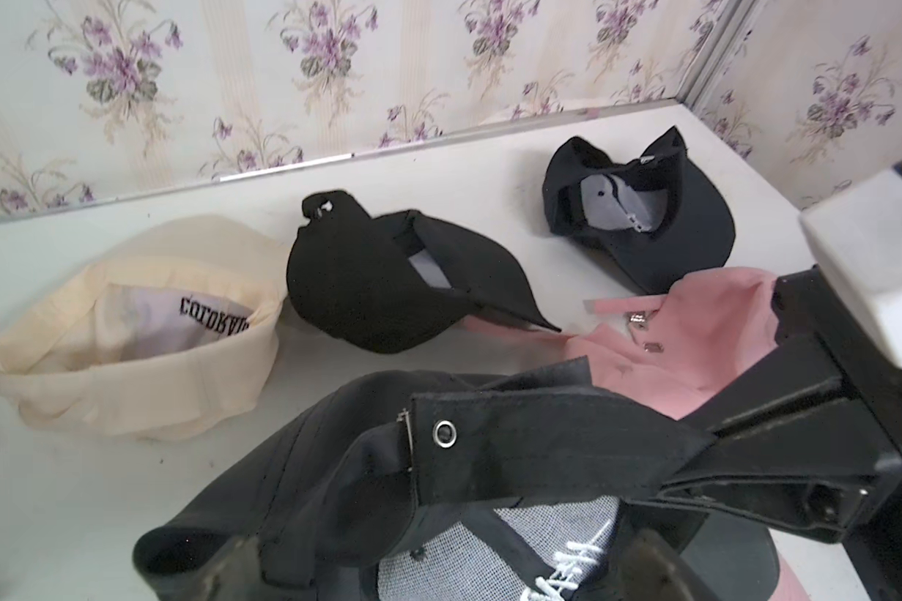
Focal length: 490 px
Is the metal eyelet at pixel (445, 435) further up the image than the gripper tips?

yes

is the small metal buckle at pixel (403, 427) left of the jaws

yes

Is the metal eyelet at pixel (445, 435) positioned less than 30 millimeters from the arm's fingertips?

no

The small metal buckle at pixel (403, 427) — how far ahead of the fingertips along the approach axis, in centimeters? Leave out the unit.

5.4

